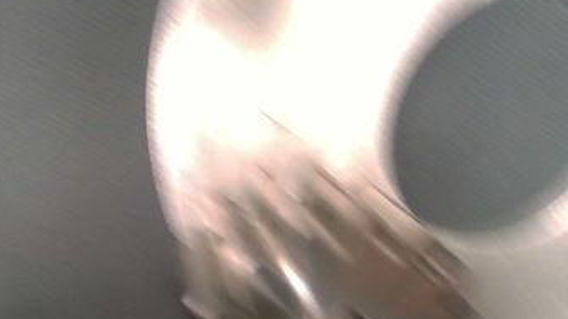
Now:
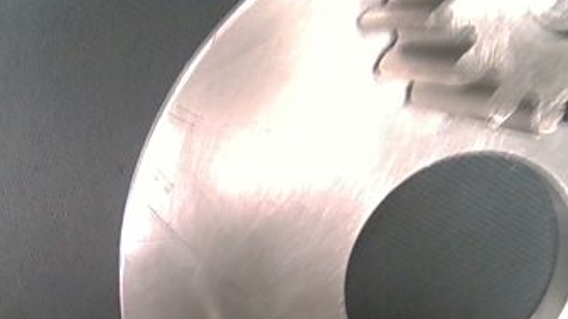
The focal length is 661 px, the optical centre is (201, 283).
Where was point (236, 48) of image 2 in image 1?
out of view
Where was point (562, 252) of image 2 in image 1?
out of view
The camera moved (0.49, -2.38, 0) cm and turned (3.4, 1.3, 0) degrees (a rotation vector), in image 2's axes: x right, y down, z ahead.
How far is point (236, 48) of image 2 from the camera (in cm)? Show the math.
Same point in image 1: out of view, so can't triangulate
Estimated depth ≈ 11.3 cm
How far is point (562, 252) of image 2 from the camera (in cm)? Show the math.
Same point in image 1: out of view, so can't triangulate
Estimated depth ≈ 14.2 cm
